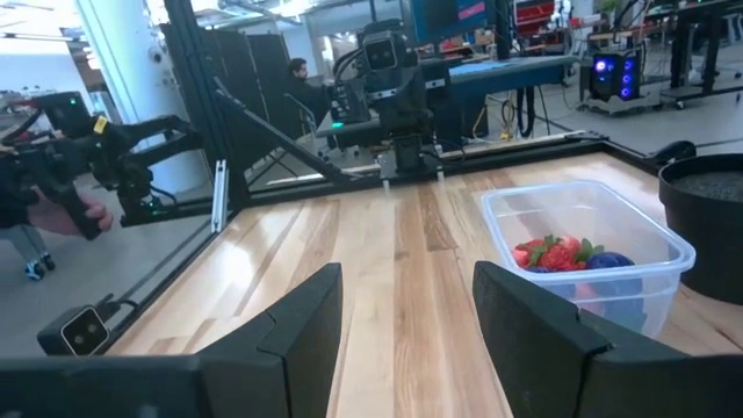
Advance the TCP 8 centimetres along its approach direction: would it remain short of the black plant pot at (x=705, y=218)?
Yes
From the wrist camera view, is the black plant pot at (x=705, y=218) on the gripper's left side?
No
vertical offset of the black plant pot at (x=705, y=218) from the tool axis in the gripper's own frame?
Down: 5.3 centimetres
